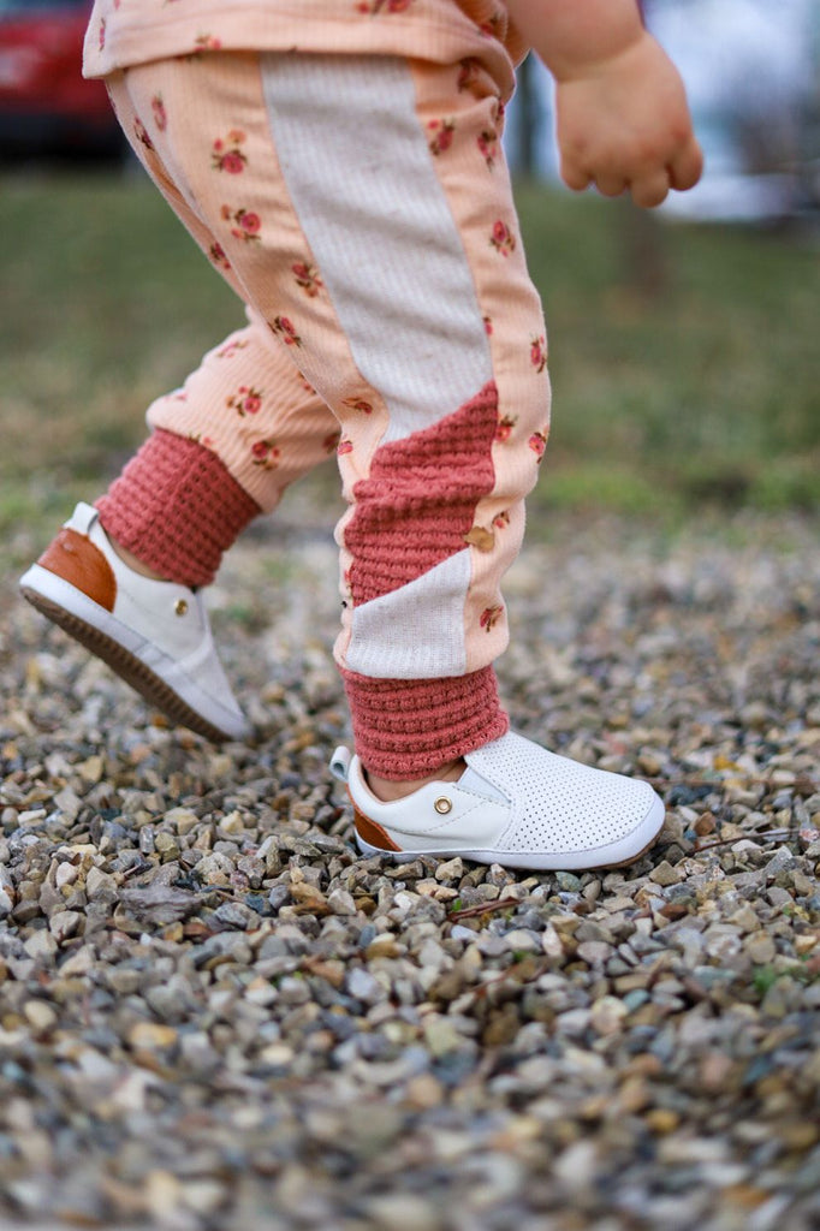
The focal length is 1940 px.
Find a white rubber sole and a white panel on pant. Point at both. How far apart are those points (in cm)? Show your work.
White rubber sole: pixel (548, 858), depth ≈ 87.5 cm
White panel on pant: pixel (379, 231), depth ≈ 79.0 cm
Offset in the image plane ≈ 27.7 cm
Depth offset = 87.5 - 79.0 = 8.5 cm
Total distance = √(offset in the image plane² + depth offset²) = √(27.7² + 8.5²) = 29.0 cm
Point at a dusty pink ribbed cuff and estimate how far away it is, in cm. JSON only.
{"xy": [422, 720], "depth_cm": 85.6}
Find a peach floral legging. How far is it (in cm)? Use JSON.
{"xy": [369, 348], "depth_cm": 80.9}
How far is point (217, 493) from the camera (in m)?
0.949
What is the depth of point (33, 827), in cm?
92.9
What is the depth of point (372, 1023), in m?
0.766
